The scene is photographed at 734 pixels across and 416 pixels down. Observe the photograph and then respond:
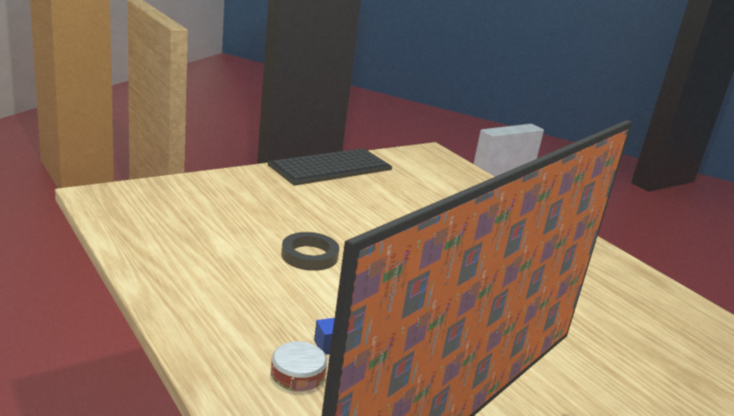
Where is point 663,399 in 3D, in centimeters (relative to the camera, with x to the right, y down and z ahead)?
(48.4, 31.3, 118.0)

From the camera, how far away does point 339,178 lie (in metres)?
1.81

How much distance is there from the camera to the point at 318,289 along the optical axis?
1.34 meters

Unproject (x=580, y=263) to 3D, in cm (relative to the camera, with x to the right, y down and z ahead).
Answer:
(28.8, 7.4, 97.7)

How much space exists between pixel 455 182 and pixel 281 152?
1028 millimetres

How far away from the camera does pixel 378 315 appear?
0.60 meters

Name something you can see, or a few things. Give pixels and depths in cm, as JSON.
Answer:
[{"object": "can", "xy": [299, 367], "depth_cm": 107.9}, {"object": "keyboard", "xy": [328, 166], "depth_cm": 183.3}]

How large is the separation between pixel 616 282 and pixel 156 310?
3.053 ft

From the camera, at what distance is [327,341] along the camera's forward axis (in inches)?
45.62

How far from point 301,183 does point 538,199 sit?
103.3 cm

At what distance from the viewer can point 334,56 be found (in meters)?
2.70

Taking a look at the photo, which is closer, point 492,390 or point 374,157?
point 492,390

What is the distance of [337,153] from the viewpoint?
6.319ft

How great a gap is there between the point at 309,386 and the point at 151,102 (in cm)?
181.2

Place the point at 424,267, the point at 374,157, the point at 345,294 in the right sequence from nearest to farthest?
the point at 345,294 → the point at 424,267 → the point at 374,157

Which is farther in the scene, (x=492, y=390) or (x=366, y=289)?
(x=492, y=390)

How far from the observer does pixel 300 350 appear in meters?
1.11

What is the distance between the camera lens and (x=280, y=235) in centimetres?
151.1
